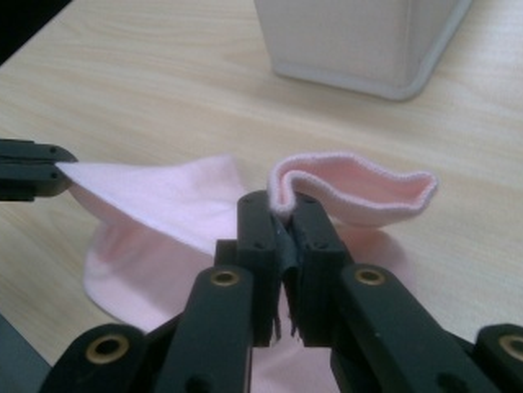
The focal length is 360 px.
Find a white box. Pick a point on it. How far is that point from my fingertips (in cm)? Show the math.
Where the fingertips would meet: at (270, 217), depth ≈ 11.2 cm
White box: at (363, 41), depth ≈ 19.8 cm
Forward = object depth − fingertip depth = 19.8 − 11.2 = 8.6 cm
Right of the fingertips ≈ 5.9 cm
Down from the fingertips ≈ -9.3 cm
Straight-line distance = √(forward² + right² + down²) = √(8.6² + 5.9² + (-9.3)²) = 14.0 cm
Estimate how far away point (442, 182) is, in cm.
18.3
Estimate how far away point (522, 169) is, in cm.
17.4
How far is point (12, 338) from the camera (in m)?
0.25
